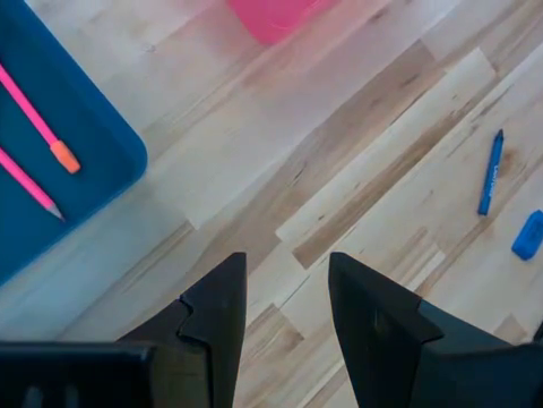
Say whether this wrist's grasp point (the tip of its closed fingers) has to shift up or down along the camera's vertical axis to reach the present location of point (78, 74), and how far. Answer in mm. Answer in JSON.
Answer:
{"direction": "up", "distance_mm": 110}

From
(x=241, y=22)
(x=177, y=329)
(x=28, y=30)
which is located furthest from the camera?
(x=241, y=22)

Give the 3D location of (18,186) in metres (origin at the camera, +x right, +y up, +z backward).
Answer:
(-0.187, 0.013, -0.262)

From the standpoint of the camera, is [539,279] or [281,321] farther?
[539,279]

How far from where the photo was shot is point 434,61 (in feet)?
1.187

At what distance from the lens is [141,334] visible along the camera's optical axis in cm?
6.4

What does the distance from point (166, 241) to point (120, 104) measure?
115 millimetres

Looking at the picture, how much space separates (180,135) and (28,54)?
12.4cm

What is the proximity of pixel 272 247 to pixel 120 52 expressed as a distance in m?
0.200

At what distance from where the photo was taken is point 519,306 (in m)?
0.380

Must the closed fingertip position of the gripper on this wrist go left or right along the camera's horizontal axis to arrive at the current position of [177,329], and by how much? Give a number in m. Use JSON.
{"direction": "left", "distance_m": 0.023}

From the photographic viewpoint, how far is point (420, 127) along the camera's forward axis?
14.00 inches

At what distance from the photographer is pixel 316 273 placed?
32.5 cm

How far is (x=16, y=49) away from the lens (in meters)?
0.264

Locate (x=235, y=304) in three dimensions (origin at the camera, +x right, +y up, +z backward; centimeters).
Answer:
(-0.8, -2.2, -7.8)

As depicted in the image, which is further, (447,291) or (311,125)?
(447,291)

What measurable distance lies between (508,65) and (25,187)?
1.514ft

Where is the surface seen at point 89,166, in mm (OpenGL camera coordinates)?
(-139, 29, -276)

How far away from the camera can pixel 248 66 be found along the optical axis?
0.314 meters

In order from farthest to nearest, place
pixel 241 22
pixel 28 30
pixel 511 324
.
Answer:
pixel 511 324 > pixel 241 22 > pixel 28 30

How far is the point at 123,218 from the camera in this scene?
28.5 centimetres

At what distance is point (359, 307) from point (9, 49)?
31.1cm

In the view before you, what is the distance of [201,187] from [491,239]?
0.292m

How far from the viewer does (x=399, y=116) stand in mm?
351

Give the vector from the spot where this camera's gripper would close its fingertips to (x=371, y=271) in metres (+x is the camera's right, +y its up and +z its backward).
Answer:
(0.019, 0.003, 0.016)

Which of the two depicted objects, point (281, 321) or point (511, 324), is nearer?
point (281, 321)

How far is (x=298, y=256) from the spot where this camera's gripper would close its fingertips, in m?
0.213
